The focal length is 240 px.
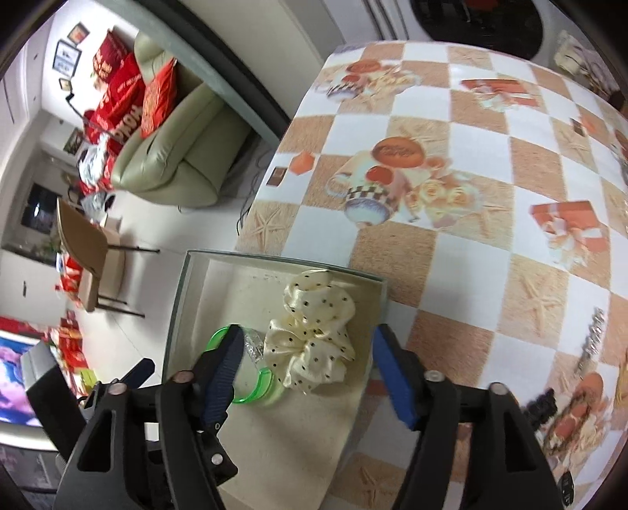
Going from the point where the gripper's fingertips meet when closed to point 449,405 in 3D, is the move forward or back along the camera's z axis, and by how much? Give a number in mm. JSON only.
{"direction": "back", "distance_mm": 72}

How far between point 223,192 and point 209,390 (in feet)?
4.144

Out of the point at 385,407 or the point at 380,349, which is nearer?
the point at 380,349

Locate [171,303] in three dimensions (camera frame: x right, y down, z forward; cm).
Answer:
(-76.2, 19.7, 118.3)

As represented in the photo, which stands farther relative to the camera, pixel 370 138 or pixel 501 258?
pixel 370 138

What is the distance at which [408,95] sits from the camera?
20.7 centimetres

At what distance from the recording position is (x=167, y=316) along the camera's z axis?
1.176 metres

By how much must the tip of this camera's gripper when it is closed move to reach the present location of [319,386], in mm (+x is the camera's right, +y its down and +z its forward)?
(8, 60, 49)

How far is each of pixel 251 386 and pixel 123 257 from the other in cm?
209.0

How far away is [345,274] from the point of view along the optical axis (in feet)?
0.541

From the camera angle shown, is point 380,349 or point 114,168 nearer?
point 380,349

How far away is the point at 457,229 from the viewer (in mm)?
164

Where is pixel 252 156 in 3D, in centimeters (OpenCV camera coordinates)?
(-29.1, -58.2, 115.0)

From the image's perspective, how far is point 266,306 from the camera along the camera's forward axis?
219 mm

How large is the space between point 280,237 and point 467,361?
0.200 metres

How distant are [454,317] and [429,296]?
26 mm

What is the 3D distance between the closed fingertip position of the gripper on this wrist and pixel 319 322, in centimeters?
2.0

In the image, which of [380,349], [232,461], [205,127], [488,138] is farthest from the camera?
[205,127]

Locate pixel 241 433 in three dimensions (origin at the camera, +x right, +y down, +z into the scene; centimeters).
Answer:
(-6.7, 16.8, 19.5)

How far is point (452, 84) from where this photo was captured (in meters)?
0.183

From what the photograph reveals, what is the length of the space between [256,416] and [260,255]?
15.1cm

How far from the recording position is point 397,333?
169 millimetres

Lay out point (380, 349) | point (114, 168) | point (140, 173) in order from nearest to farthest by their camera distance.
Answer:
1. point (380, 349)
2. point (140, 173)
3. point (114, 168)

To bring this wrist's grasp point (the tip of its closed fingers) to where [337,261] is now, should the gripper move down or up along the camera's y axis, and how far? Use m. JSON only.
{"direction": "up", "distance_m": 0.042}

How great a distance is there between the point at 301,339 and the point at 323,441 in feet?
0.310

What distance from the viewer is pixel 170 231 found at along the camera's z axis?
1346 millimetres

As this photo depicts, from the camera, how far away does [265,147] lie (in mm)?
1124
